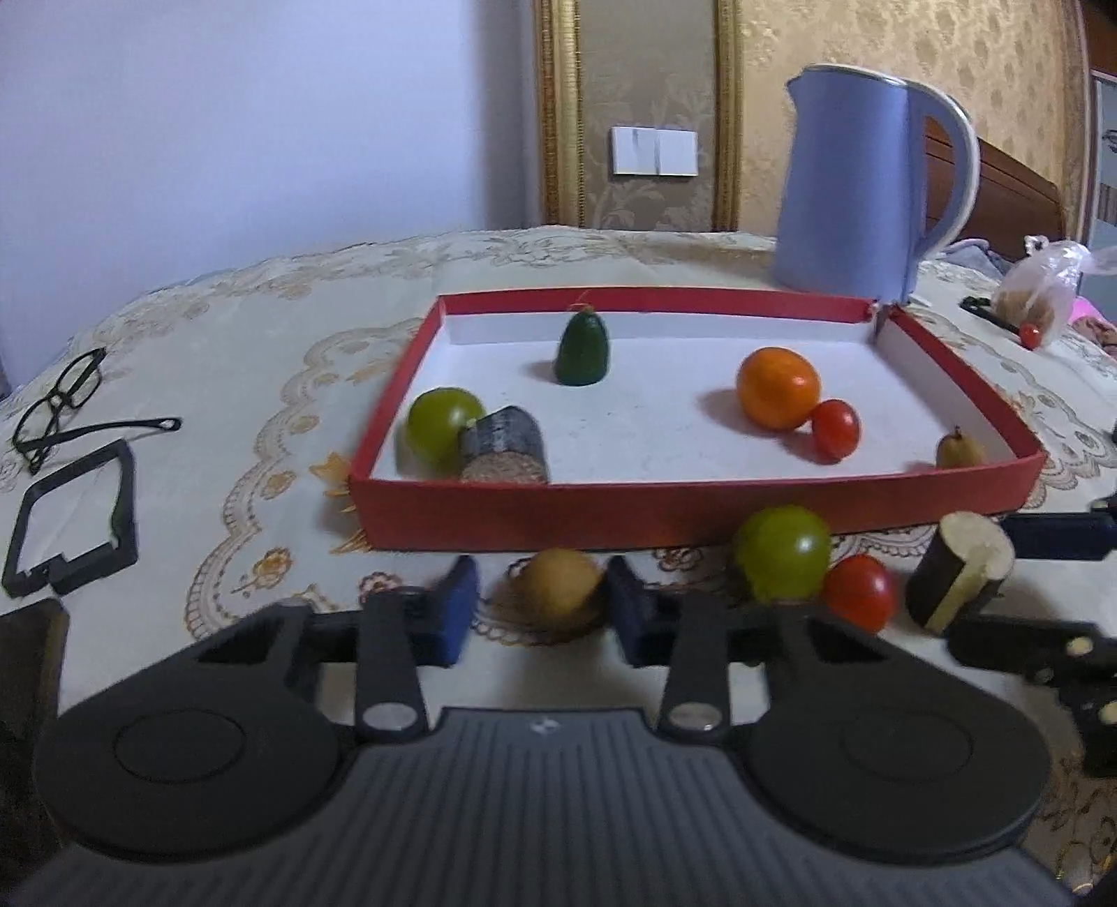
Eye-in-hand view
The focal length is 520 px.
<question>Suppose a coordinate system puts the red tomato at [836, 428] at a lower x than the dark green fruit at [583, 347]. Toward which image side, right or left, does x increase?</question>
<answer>Left.</answer>
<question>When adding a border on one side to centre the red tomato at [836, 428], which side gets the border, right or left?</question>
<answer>Right.</answer>
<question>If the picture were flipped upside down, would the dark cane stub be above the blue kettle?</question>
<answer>Yes.</answer>
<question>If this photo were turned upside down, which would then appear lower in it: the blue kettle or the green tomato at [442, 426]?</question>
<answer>The blue kettle.</answer>
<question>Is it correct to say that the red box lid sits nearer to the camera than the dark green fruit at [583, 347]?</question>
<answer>Yes.</answer>
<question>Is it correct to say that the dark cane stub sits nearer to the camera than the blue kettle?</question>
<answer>Yes.</answer>
